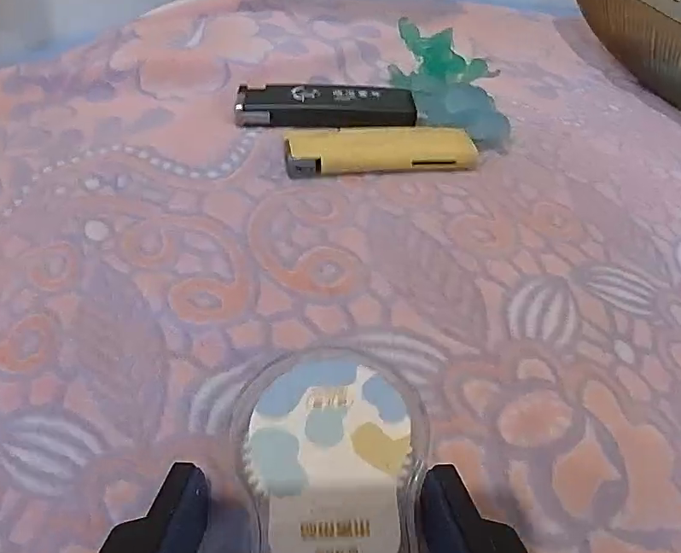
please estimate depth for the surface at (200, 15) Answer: approximately 28.3 cm
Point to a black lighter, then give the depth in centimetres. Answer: (325, 104), 22.5 cm
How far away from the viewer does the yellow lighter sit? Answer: approximately 20.1 cm
